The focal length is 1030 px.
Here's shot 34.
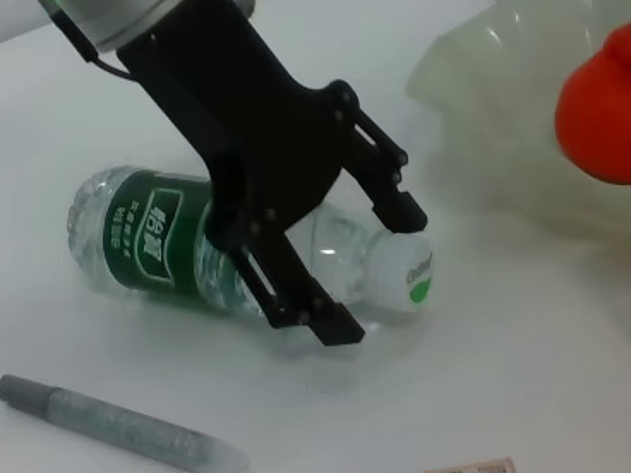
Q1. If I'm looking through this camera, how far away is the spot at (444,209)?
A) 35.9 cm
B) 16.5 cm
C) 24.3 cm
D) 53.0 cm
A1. D) 53.0 cm

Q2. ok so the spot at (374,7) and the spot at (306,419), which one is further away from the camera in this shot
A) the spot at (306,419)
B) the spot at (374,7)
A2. B) the spot at (374,7)

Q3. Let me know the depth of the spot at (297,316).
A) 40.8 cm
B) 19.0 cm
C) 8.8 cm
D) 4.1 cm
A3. A) 40.8 cm

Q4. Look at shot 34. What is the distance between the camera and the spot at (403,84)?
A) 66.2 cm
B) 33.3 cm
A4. A) 66.2 cm

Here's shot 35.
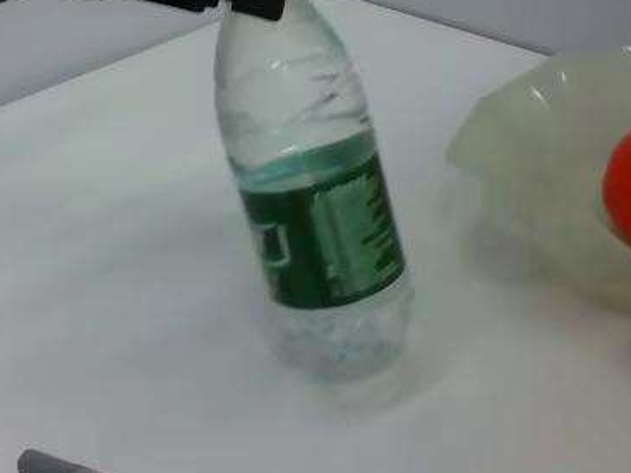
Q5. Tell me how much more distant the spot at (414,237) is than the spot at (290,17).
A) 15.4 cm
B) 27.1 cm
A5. A) 15.4 cm

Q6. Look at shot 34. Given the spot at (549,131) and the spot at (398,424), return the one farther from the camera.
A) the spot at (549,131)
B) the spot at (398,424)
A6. A) the spot at (549,131)

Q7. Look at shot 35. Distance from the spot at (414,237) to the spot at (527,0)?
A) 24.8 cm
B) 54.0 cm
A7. A) 24.8 cm

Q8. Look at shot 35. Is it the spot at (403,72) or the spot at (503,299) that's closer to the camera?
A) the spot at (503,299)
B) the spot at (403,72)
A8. A) the spot at (503,299)

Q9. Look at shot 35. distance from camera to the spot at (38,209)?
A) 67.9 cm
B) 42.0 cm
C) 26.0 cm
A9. A) 67.9 cm

